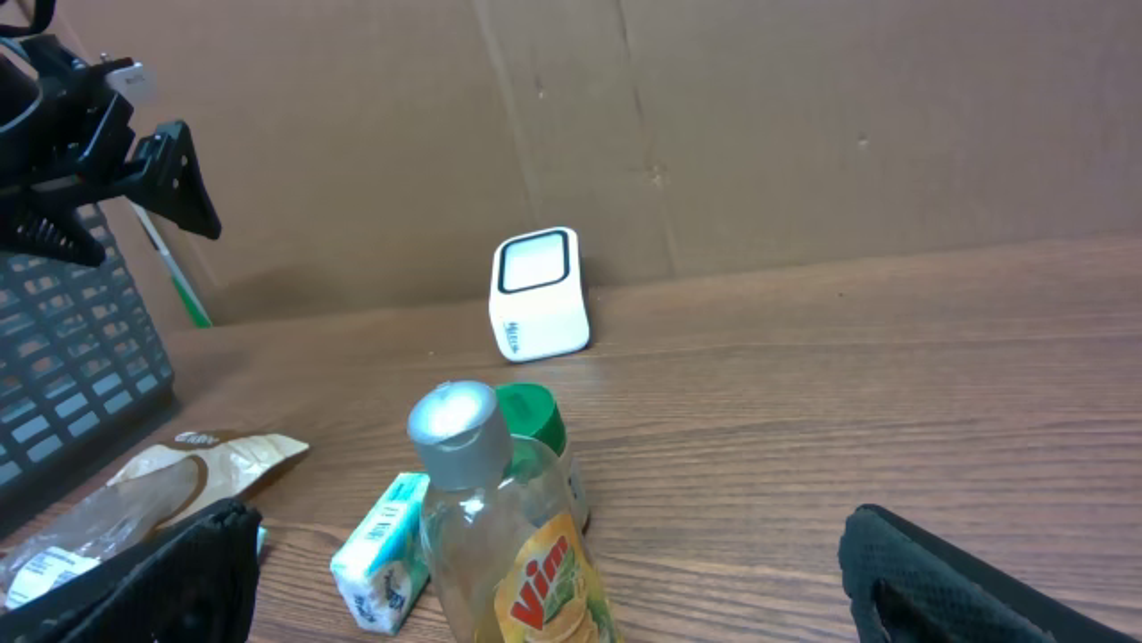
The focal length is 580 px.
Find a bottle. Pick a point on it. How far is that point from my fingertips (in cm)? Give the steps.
Where the fingertips would meet: pixel (565, 531), depth: about 9.5 cm
Bottle: pixel (518, 581), depth: about 19.6 cm
Forward = object depth - fingertip depth = 19.6 - 9.5 = 10.1 cm
Right of the fingertips: about -1.6 cm
Down from the fingertips: about 5.5 cm
Total distance = sqrt(forward^2 + right^2 + down^2) = sqrt(10.1^2 + (-1.6)^2 + 5.5^2) = 11.6 cm
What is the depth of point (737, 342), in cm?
48.7
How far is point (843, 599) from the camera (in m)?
0.265
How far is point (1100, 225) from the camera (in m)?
0.478
